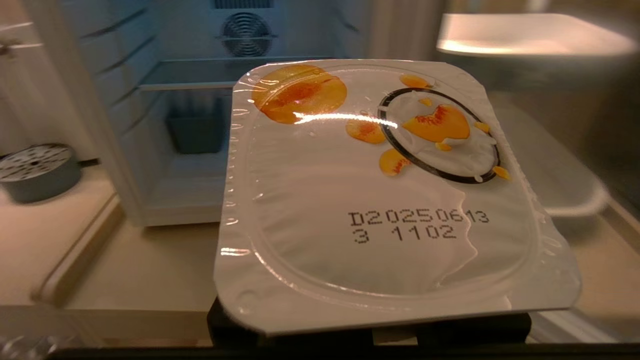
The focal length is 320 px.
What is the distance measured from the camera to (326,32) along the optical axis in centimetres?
56.8

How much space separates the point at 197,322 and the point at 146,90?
1.145 ft

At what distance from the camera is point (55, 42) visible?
13.94 inches

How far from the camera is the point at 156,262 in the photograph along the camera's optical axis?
47.8cm

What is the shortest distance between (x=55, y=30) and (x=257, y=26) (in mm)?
295

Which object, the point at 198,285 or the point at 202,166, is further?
the point at 202,166

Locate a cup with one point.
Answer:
(389, 200)

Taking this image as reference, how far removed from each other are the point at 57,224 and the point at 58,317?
0.169m

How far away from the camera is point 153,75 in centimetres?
52.9

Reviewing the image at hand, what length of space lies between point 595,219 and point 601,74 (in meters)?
0.237

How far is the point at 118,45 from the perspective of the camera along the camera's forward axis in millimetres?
443

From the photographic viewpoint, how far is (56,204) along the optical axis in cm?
57.6

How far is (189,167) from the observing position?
57.1 centimetres

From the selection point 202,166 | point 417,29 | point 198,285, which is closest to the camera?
point 417,29

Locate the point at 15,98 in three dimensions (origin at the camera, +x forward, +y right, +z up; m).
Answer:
(0.577, -0.546, 0.145)

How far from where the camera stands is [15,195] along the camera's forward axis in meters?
0.569

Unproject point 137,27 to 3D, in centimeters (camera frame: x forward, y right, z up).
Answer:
(49.2, -28.1, 23.1)

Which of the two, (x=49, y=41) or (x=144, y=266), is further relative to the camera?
(x=144, y=266)
